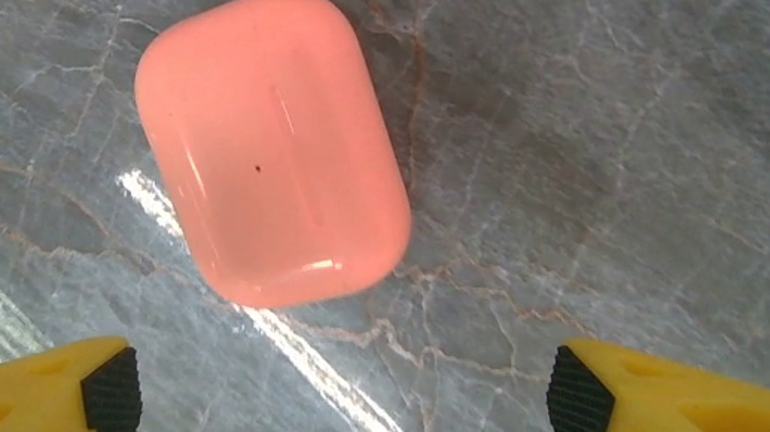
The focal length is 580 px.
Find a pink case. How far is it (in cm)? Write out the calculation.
Pixel: (261, 116)
Edge pixels: (222, 6), (328, 297)
Size in pixels = √((328 − 222)² + (297 − 6)²) = 310 px
Physical size ≈ 5.7 cm
Depth = focal length × physical size ÷ size in pixels = 580 × 5.7 ÷ 310 = 10.7 cm
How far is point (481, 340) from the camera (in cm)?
12.7
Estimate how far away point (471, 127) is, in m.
0.118
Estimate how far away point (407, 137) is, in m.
0.121
